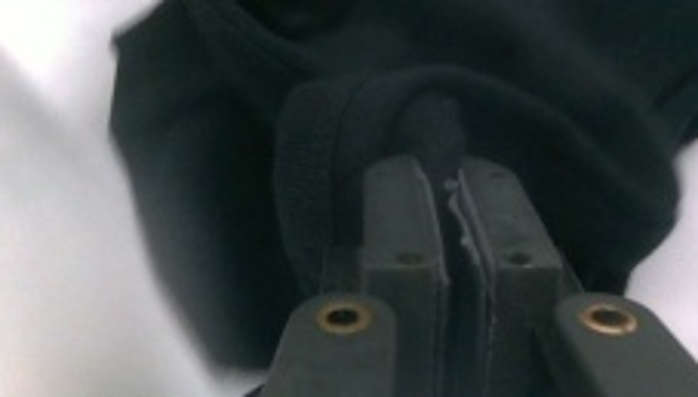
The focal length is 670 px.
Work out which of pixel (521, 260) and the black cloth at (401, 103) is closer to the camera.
Pixel (521, 260) is closer.
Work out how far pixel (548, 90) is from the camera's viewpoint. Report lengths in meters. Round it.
It's about 0.16 meters away.
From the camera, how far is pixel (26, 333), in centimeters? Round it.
It's 18 centimeters away.
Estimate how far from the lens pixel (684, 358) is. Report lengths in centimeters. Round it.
It's 6 centimeters away.
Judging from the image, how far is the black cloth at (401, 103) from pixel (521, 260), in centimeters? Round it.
Roughly 4 centimeters in a straight line.
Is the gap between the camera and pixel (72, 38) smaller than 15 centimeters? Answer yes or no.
No
